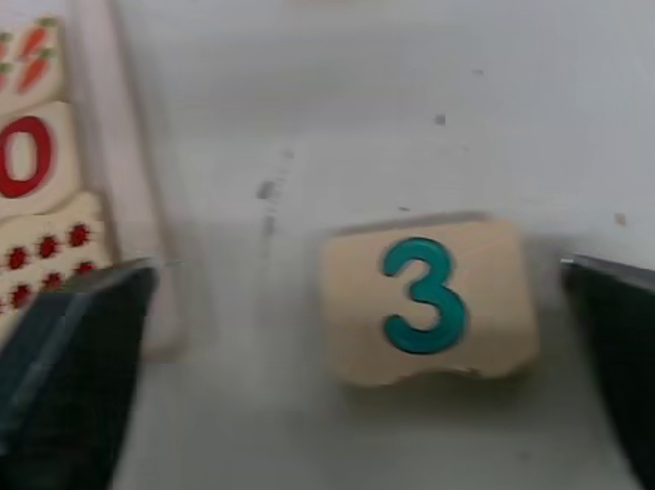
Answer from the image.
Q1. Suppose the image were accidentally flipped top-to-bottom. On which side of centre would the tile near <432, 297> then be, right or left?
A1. right

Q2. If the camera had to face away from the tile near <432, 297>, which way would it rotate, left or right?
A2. left

